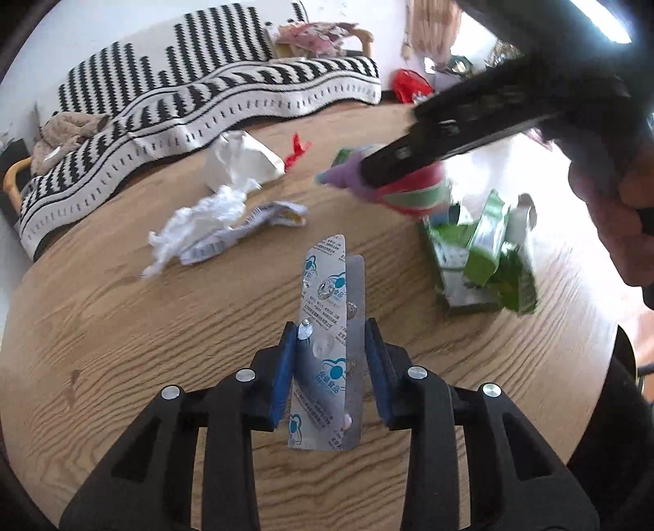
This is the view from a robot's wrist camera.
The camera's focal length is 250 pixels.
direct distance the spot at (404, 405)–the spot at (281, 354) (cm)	4.9
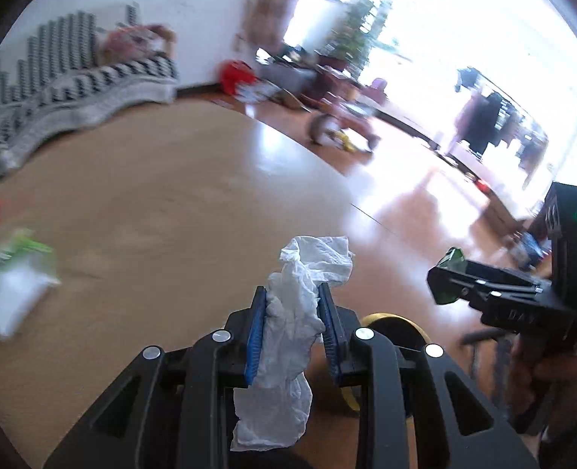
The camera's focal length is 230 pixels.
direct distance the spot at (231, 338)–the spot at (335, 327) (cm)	3.8
